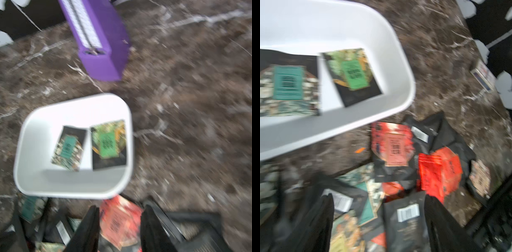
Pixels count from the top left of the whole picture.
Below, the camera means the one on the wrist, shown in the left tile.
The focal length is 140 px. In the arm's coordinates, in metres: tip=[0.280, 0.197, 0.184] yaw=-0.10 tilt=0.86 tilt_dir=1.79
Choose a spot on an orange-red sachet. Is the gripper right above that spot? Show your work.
Orange-red sachet: at (119, 220)
Spot straight below the gripper: (151, 193)
Offset right in the picture ≈ -0.055 m
Offset up in the picture ≈ -0.041 m
Picture right, in the arm's axes = (cos(yaw), sin(yaw)) = (cos(-0.10), sin(-0.10)) = (0.995, -0.100)
Picture up, in the arm's axes = (-sin(yaw), cos(yaw)) = (0.100, 0.995)
Move = offset right × picture right + offset up × picture up = -0.055 × (0.995, -0.100) + (-0.041) × (0.100, 0.995) = (-0.059, -0.035) m
Goal = tip + move = (0.280, 0.197) + (-0.059, -0.035) = (0.221, 0.162) m
Distance to move = √((-0.059)² + (-0.035)²) = 0.069 m
Lined up (within 0.02 m)? 0.069 ≥ 0.02, so no
